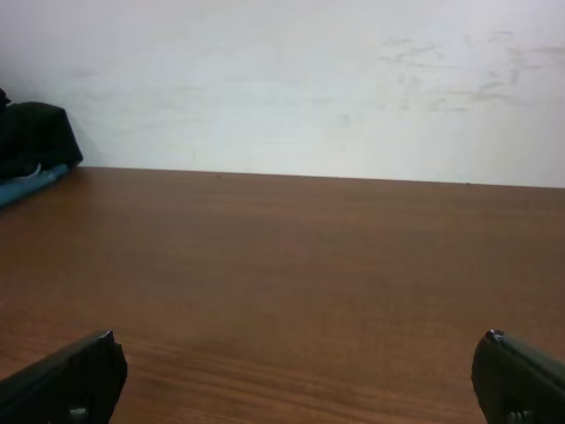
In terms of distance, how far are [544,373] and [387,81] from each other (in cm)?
53.8

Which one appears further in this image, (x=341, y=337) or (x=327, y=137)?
(x=327, y=137)

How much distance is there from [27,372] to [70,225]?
0.542 metres

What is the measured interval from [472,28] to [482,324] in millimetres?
384

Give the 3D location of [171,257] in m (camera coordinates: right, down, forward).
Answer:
(-0.131, 0.054, 0.459)

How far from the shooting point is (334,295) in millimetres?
380

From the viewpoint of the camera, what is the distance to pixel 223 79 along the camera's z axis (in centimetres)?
60.8

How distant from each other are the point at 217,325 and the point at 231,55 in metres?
0.416

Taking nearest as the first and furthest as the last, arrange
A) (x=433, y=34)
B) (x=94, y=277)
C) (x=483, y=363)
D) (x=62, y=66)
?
(x=483, y=363) < (x=94, y=277) < (x=433, y=34) < (x=62, y=66)

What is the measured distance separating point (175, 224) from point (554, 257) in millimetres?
466

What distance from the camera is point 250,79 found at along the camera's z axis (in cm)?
59.7

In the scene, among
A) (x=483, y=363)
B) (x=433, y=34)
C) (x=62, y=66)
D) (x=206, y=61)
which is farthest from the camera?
(x=62, y=66)

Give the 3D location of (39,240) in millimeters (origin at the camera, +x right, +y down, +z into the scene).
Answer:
(-321, 38, 514)

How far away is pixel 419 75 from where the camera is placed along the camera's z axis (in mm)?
534

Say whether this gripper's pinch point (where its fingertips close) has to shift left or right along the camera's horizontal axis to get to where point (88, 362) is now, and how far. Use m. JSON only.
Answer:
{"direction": "left", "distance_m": 0.045}

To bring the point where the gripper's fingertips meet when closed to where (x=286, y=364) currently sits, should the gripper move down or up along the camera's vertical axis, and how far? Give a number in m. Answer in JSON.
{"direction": "down", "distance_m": 0.089}

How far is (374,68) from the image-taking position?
0.545m

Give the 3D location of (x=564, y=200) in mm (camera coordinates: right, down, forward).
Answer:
(398, -16, 519)

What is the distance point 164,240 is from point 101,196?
0.207 meters

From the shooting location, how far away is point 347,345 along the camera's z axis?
32.3cm

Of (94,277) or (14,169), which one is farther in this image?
(14,169)

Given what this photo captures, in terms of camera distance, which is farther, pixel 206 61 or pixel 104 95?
pixel 104 95

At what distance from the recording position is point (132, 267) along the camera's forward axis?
17.51 inches

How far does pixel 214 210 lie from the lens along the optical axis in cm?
56.1

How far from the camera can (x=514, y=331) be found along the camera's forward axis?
0.321m

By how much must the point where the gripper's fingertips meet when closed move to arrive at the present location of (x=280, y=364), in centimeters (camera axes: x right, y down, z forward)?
(-0.5, 8.9, 21.6)

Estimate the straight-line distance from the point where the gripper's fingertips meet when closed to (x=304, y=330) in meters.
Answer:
0.257
